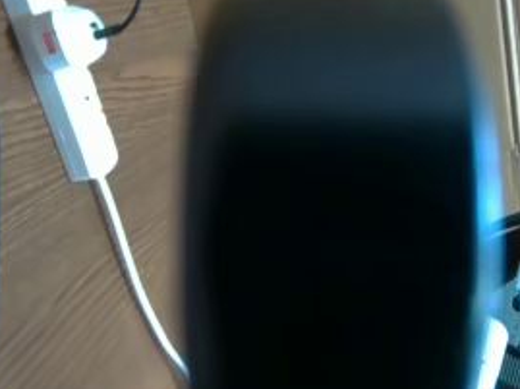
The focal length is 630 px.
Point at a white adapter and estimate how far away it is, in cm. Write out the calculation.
Pixel: (60, 47)
Opposite edges: (30, 71), (104, 43)
Apparent size = √((104 − 30)² + (71 − 43)²) = 79 px
True size ≈ 6.8 cm
Distance from the camera = focal length × true size ÷ apparent size = 630 × 6.8 ÷ 79 = 54.2 cm
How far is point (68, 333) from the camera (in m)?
0.558
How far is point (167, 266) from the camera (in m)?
0.745
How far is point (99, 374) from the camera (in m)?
0.594
